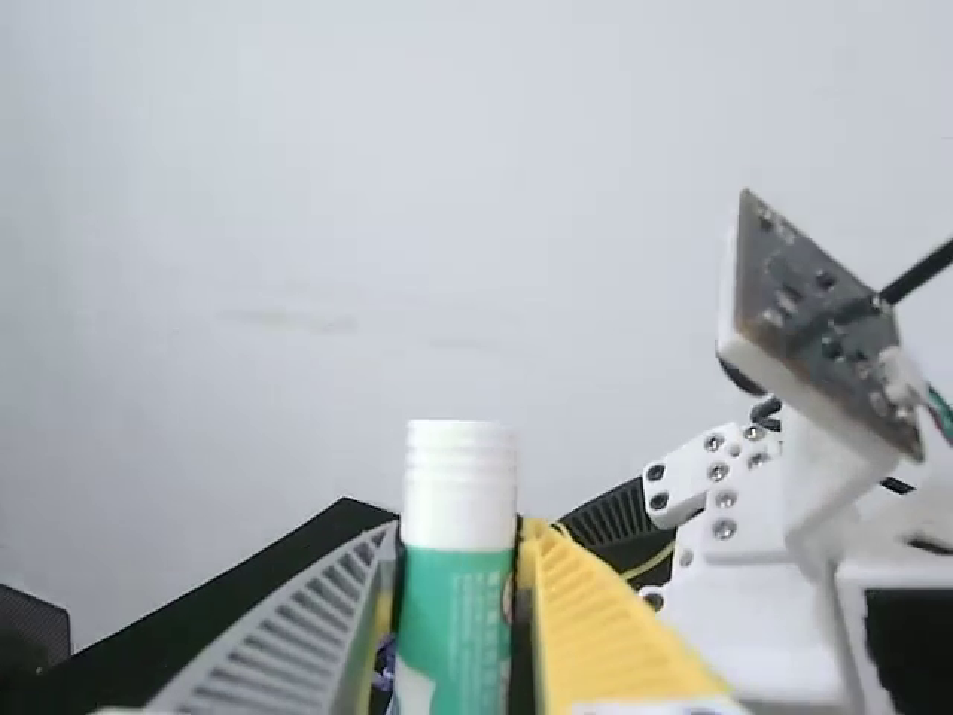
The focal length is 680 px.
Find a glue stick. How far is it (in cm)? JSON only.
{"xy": [457, 517], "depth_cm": 11.0}
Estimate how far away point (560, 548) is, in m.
0.108
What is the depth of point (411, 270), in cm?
86.1
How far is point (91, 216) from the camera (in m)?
1.115
